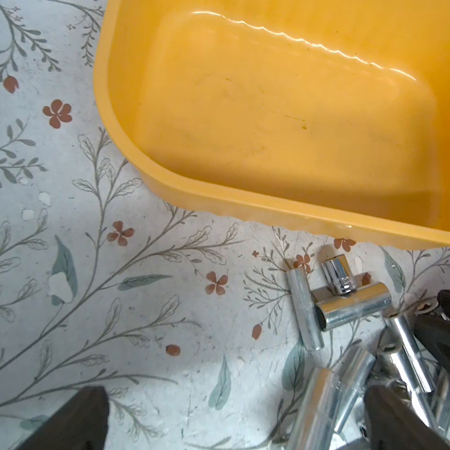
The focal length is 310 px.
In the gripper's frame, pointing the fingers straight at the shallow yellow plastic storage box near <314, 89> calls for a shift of 5.1 cm right and 6.9 cm up.
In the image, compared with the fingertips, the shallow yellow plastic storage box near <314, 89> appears higher.
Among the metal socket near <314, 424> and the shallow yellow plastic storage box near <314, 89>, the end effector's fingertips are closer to the metal socket.
